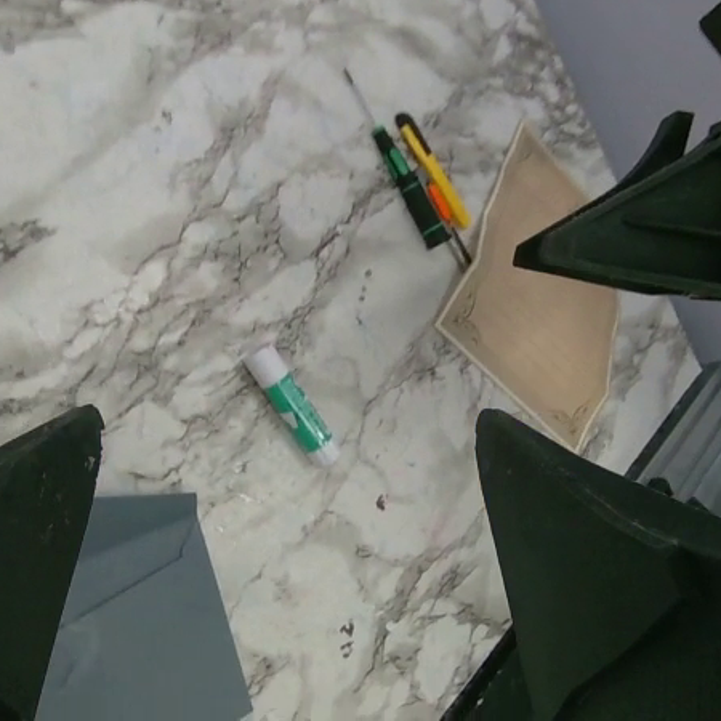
### Tell me how far into the scene the envelope at x=145, y=649 sits, measured from the camera.
31.4 cm

### In this image, is the green label at x=287, y=399 less than 30 cm from the tips of the fingers?
yes

### Lateral offset, tool tip to the green-and-white glue stick at x=266, y=364?
2.2 cm left

### From the jaws, how far left or right is the envelope at x=145, y=649?
7.9 cm left

